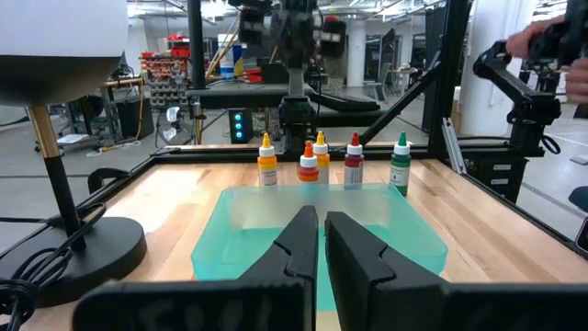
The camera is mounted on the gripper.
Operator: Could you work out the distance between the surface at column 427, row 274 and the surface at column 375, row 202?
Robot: 0.419 m.
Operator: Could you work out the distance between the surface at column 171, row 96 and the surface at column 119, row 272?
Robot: 4.303 m.
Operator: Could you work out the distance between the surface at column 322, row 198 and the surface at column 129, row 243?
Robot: 0.282 m.
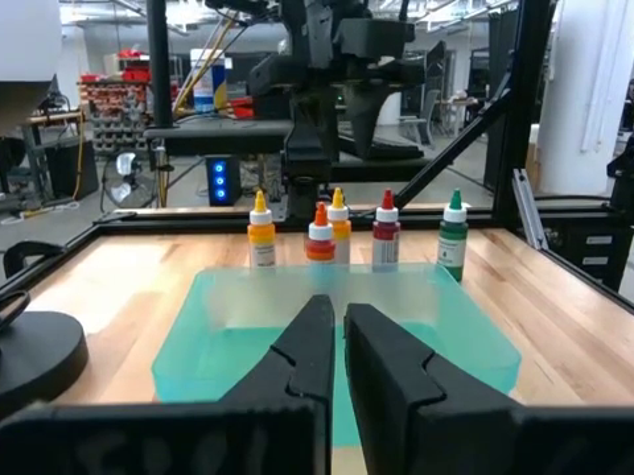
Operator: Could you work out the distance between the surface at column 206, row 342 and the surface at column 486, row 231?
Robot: 0.545 m.
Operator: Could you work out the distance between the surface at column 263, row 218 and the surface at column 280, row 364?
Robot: 0.478 m.
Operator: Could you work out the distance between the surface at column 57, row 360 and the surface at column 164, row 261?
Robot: 0.290 m.
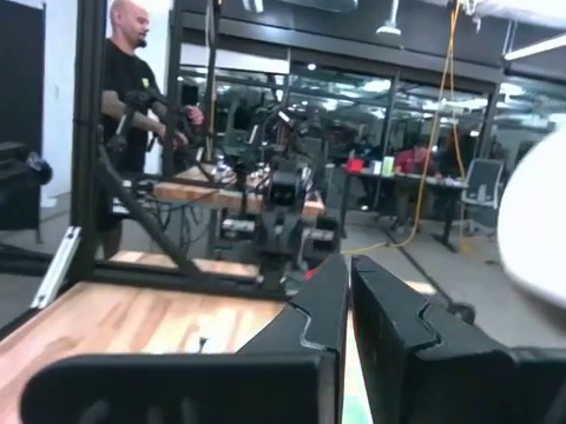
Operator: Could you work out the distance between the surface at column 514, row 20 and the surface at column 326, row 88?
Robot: 2.512 m.
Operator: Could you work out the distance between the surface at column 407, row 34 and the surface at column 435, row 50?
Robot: 0.411 m.
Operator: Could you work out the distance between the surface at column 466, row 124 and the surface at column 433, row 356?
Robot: 5.424 m.
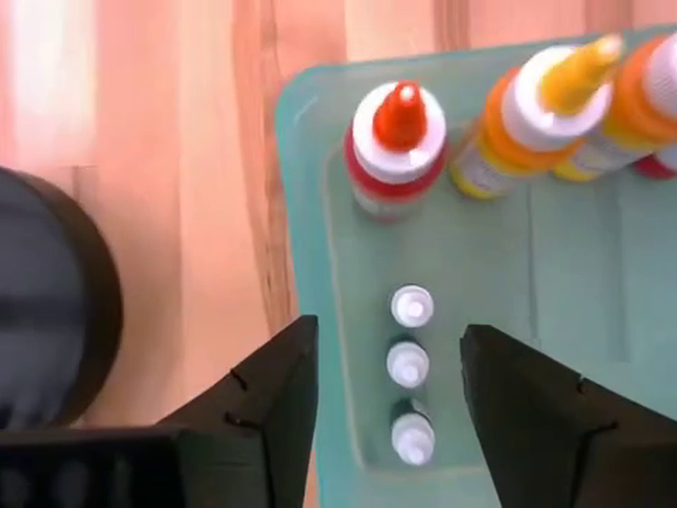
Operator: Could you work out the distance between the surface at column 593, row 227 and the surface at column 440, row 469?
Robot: 0.139 m.
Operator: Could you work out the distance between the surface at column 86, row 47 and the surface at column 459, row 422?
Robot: 0.270 m.
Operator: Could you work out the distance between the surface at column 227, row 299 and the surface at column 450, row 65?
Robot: 0.162 m.
